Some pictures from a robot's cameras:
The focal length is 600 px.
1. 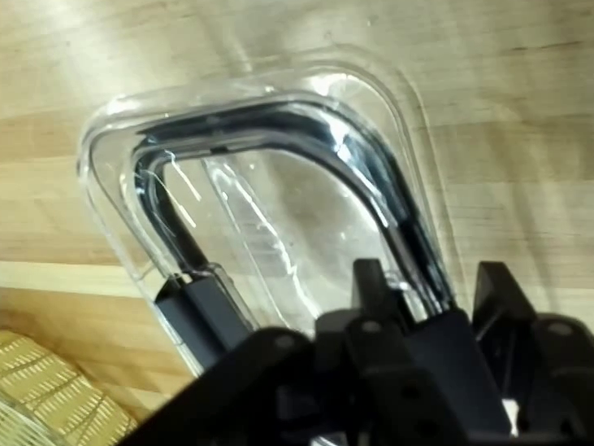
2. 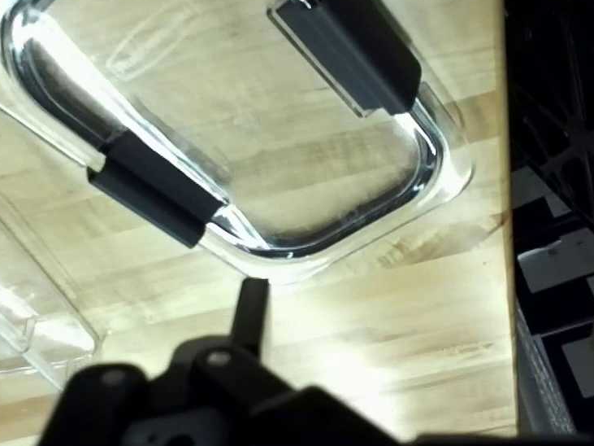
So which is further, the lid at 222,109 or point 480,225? point 480,225
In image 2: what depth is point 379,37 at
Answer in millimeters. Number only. 218
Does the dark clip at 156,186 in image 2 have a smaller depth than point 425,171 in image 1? No
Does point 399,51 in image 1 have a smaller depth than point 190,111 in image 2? Yes
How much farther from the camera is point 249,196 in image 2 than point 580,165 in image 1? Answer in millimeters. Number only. 84
